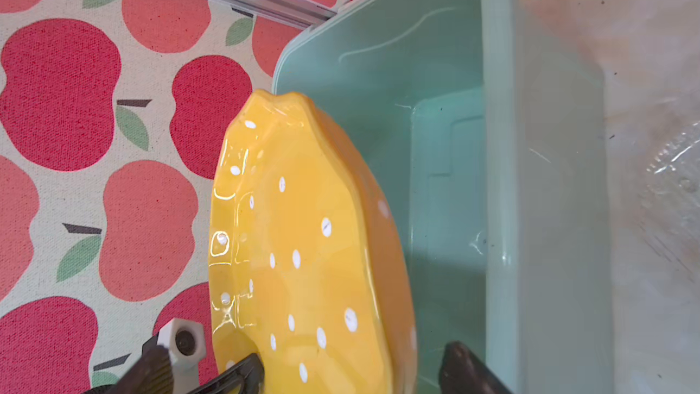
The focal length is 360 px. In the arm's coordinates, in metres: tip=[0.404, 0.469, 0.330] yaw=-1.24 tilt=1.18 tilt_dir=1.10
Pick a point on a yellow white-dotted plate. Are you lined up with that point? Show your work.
Yellow white-dotted plate: pixel (307, 275)
Spot straight below the gripper: (685, 296)
Error right in the image ≈ -0.065 m
Error up in the image ≈ 0.018 m
Image right, in the arm's axes = (cos(yaw), sin(yaw)) = (cos(-1.24), sin(-1.24)) = (0.325, -0.946)
Image up, in the arm's axes = (-sin(yaw), cos(yaw)) = (0.946, 0.325)
Move = error right · image right + error up · image up = -0.065 · (0.325, -0.946) + 0.018 · (0.946, 0.325) = (-0.004, 0.067) m
Target = tip + move = (0.404, 0.469) + (-0.004, 0.067) = (0.400, 0.536) m
Length of the move = √((-0.004)² + 0.067²) = 0.067 m
Lined up (within 0.02 m)? 0.067 ≥ 0.02, so no
